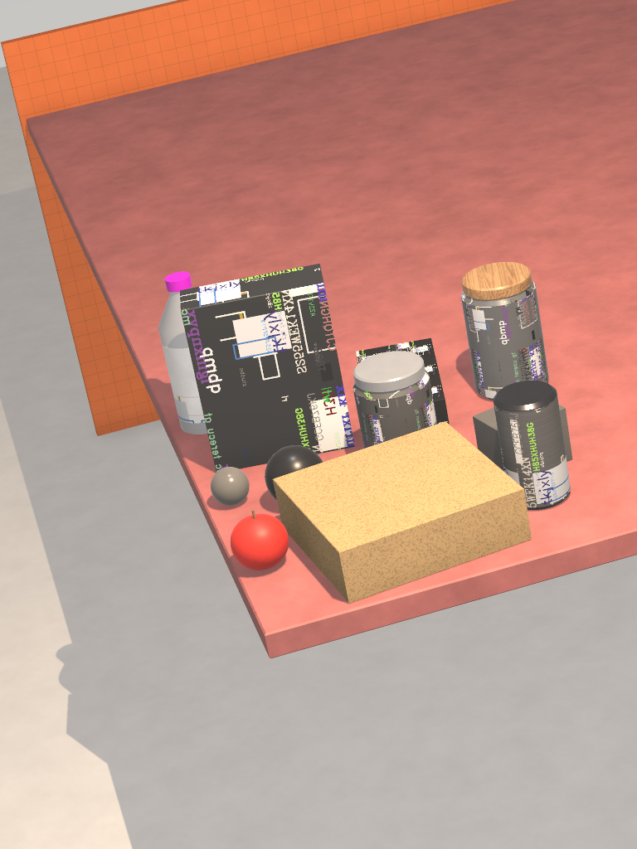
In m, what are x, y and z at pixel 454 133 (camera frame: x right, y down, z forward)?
(0.212, -0.453, 3.410)

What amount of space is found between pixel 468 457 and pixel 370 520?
149mm

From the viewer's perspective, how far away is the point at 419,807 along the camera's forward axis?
2.926m

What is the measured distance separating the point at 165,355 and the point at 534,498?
0.525 metres

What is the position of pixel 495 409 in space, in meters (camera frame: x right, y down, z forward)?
(0.182, -0.016, 2.248)

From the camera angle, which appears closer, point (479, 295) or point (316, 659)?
point (479, 295)

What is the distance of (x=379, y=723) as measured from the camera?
122.93 inches

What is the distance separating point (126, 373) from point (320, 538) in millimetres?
1982

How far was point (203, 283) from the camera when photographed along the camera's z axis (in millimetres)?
3025

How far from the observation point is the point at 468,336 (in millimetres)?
2514

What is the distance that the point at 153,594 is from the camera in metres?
3.576

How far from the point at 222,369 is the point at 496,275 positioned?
0.333 meters

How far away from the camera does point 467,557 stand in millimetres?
2201

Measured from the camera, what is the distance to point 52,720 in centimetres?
328.2

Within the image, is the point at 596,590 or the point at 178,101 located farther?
the point at 178,101

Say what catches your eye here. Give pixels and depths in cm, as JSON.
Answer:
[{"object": "can", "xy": [532, 442], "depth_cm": 223.7}, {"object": "jar", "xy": [392, 396], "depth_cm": 235.4}]

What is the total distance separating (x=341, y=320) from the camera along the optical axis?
2.821m

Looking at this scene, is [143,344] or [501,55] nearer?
[143,344]
